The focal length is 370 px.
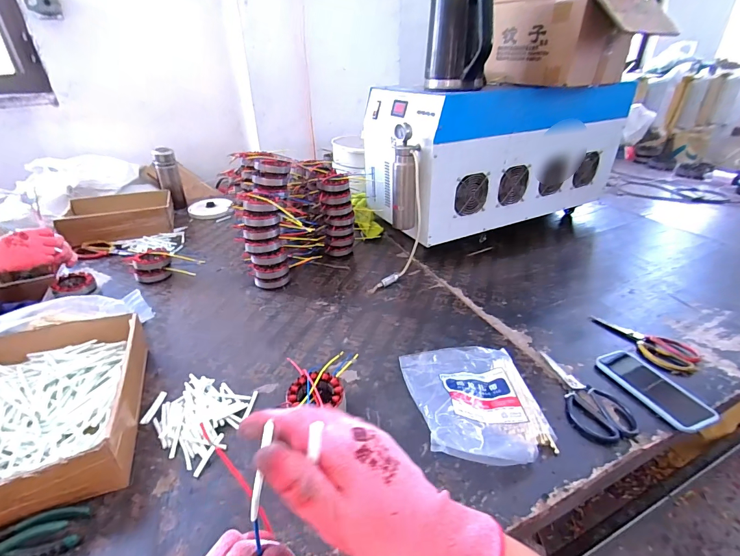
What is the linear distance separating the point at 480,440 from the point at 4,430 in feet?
2.248

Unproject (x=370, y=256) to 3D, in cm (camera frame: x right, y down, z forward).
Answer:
(0.3, -6.2, 108.7)

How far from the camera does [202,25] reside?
1.651 metres

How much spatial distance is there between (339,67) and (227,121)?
0.639 metres

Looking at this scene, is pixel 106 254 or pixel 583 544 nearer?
pixel 583 544

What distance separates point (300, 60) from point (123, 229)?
91.6 cm

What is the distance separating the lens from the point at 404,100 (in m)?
0.980

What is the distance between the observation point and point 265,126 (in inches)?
60.06

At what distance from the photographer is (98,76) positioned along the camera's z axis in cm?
156.7

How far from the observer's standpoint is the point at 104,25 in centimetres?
150.7

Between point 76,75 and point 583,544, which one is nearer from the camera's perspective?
point 583,544

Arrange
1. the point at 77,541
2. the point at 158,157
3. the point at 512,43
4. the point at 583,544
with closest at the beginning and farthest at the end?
1. the point at 77,541
2. the point at 583,544
3. the point at 512,43
4. the point at 158,157

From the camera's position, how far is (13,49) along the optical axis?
1.438 metres

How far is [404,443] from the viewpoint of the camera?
0.551 m

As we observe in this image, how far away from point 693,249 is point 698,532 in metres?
0.809

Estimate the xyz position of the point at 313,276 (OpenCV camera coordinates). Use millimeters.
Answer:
(-152, -4, 990)

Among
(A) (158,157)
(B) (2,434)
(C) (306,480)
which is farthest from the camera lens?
(A) (158,157)

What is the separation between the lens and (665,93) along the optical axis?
7.109ft

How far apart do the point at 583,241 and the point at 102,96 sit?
199.8 centimetres

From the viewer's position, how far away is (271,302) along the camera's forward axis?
34.82 inches

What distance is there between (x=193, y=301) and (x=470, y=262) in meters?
0.736

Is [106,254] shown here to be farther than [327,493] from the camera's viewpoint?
Yes

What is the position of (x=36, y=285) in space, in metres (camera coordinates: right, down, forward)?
(-0.976, 0.022, 1.080)
